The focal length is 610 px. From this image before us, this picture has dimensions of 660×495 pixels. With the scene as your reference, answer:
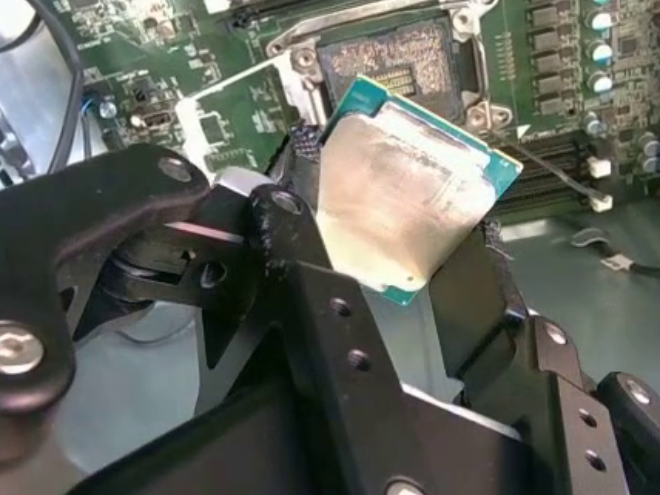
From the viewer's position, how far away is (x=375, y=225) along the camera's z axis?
15.0 centimetres

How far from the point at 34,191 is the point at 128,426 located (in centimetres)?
22.2

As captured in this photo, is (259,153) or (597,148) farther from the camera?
(259,153)

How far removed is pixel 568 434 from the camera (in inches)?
3.40

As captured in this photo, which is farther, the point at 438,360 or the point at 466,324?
the point at 438,360

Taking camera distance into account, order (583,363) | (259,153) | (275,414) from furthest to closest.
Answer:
(259,153) → (583,363) → (275,414)

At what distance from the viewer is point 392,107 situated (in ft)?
0.44

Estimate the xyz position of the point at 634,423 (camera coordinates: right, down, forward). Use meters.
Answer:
(0.052, 0.030, 0.103)

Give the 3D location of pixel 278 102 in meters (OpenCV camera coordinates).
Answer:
(-0.024, -0.068, 0.289)

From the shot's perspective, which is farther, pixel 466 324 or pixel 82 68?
pixel 82 68

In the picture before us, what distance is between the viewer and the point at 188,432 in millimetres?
68

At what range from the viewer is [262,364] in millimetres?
91

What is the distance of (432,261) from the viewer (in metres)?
0.15

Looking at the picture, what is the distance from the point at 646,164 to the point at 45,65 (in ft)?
0.97

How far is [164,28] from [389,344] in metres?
0.17

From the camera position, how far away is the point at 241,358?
9.5 centimetres

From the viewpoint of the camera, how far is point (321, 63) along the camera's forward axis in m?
0.27

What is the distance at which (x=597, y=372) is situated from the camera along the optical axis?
24.0 cm

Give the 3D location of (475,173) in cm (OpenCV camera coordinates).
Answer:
(3.3, -1.7, 13.9)

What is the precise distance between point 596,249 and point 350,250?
0.19 m

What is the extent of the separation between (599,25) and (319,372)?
0.24 metres

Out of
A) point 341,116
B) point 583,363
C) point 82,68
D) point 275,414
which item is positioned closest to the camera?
point 275,414
